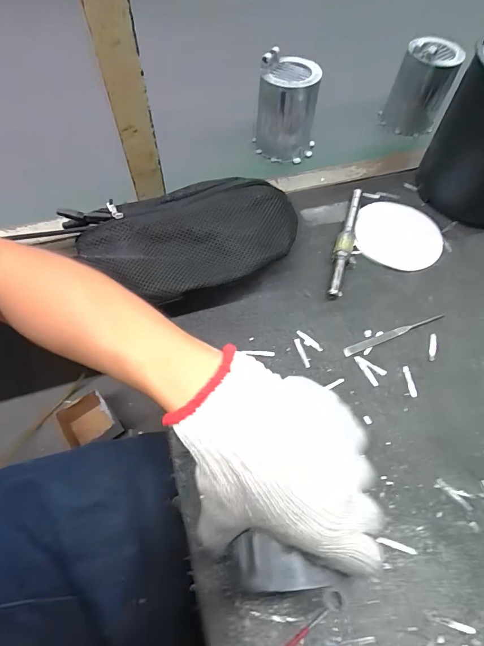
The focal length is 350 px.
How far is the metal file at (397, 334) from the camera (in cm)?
41.4
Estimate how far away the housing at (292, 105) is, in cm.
53.5
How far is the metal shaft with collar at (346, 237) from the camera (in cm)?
47.1
